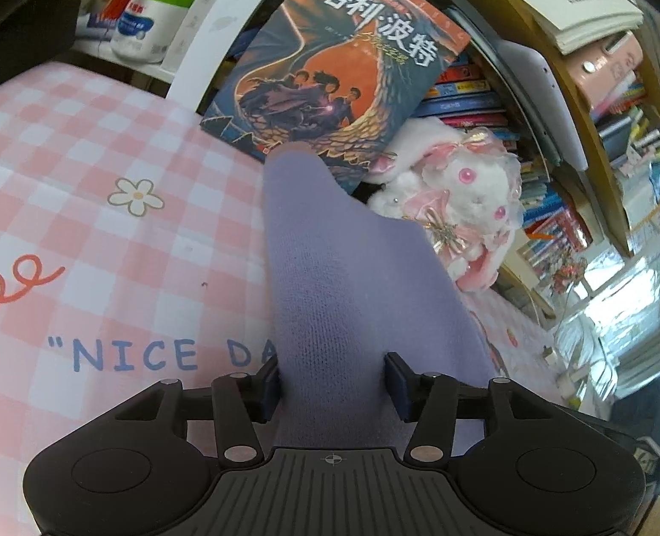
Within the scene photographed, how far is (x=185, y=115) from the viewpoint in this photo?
0.889 ft

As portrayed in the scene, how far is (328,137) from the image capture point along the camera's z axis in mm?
282

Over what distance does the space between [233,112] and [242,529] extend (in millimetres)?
308

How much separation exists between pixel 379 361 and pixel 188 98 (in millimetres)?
304

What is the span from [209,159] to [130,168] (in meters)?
0.077

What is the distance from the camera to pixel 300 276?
6.03 inches

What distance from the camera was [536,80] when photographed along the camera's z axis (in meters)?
0.266

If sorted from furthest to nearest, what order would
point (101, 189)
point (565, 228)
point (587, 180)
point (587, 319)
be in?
1. point (587, 319)
2. point (565, 228)
3. point (587, 180)
4. point (101, 189)

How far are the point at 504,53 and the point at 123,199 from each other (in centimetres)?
42.8

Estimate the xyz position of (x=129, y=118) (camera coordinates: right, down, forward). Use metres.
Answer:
(-0.177, -0.135, 0.218)

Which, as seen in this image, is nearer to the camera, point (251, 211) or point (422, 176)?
point (251, 211)

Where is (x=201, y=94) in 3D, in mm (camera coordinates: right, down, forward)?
(-129, -176, 267)

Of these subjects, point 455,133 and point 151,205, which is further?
point 455,133

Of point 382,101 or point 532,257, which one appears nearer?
point 382,101

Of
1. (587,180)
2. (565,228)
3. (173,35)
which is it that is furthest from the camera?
(565,228)

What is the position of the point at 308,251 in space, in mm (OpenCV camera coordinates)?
(-11, -8, 166)

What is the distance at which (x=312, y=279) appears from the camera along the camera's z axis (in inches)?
6.02

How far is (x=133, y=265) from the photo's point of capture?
0.499ft

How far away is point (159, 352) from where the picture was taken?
134mm

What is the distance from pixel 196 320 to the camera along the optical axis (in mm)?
159

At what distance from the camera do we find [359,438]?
11.3 cm

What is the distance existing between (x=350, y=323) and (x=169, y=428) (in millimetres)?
91

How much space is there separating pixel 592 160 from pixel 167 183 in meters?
0.622
